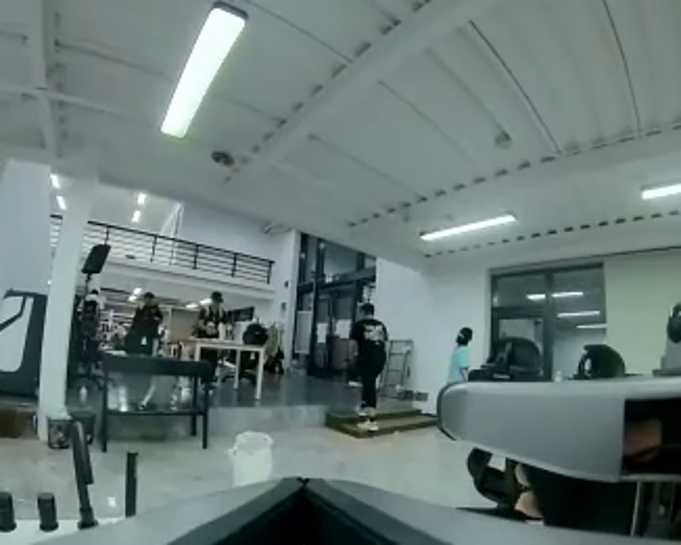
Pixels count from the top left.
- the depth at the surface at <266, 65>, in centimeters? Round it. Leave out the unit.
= 198
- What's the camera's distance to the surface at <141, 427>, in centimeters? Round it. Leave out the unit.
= 259
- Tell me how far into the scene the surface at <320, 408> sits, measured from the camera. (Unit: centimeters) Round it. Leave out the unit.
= 403
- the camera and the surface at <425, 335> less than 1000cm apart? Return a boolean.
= True
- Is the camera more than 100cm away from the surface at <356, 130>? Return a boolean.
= True
